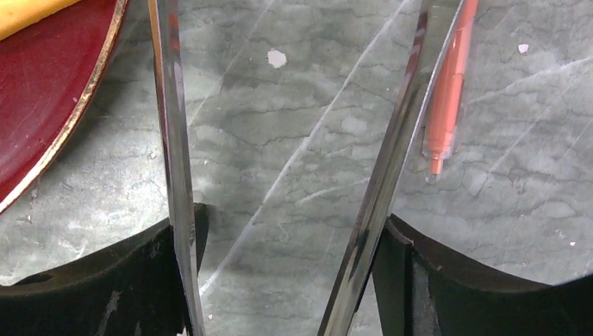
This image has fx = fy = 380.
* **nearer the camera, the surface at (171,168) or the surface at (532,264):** The surface at (171,168).
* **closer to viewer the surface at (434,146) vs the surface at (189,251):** The surface at (189,251).
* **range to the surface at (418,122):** 6.0 inches.
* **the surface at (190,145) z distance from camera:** 5.8 inches.
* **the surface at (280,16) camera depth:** 5.4 inches.
